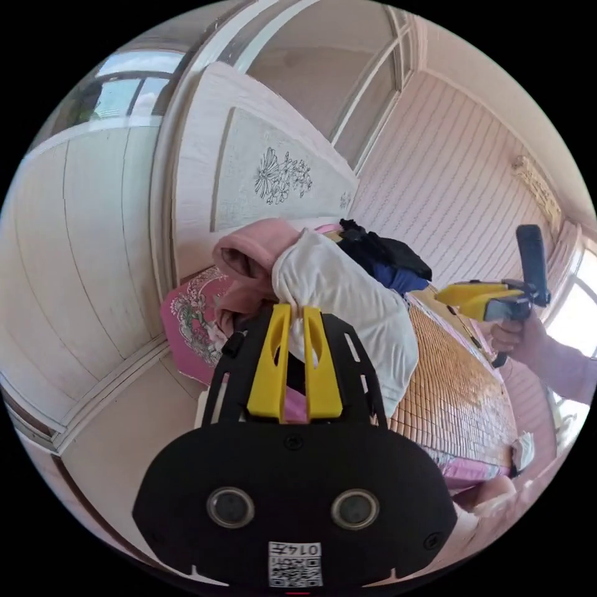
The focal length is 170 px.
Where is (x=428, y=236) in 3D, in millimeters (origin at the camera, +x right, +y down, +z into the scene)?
(1524, -823, 1673)

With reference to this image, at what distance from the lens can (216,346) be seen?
0.381 m

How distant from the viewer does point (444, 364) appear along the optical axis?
642 millimetres

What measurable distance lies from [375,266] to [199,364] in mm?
633

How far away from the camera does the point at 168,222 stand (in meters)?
0.377

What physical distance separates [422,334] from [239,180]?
1.016 m

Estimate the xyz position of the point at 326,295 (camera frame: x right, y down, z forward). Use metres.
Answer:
(0.028, -0.010, 0.192)

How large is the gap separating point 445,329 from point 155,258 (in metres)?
1.562

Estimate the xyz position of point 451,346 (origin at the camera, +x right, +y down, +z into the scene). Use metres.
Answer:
(0.889, 0.249, 0.789)

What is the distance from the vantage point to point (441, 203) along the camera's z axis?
4.584 feet

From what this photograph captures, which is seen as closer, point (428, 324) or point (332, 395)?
point (332, 395)

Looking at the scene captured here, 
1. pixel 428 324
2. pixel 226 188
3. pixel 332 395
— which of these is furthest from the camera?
pixel 428 324

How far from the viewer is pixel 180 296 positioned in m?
0.388

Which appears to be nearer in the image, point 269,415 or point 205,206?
point 269,415

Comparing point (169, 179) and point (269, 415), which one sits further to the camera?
point (169, 179)

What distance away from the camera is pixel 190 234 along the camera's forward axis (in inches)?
15.22

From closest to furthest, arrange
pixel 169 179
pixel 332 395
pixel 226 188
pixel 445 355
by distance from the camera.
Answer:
1. pixel 332 395
2. pixel 169 179
3. pixel 226 188
4. pixel 445 355

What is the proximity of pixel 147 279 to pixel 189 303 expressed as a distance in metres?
0.279

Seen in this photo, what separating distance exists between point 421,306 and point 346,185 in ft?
3.764

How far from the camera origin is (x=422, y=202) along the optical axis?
150.4 centimetres

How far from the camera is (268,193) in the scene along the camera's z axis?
548mm

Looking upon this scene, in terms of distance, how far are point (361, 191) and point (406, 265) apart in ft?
5.719

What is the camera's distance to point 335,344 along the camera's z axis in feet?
0.288
